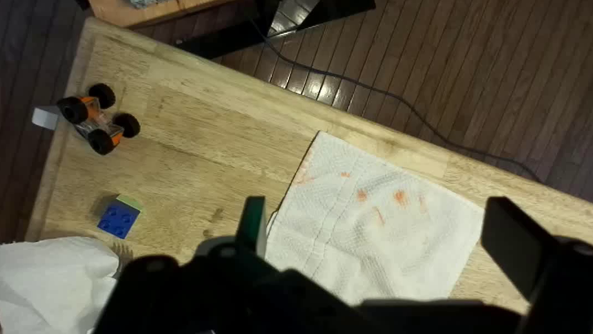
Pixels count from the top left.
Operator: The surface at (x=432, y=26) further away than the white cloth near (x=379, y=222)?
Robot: yes
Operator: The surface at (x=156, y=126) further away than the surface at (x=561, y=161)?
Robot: no
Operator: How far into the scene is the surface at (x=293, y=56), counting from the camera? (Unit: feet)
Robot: 4.2
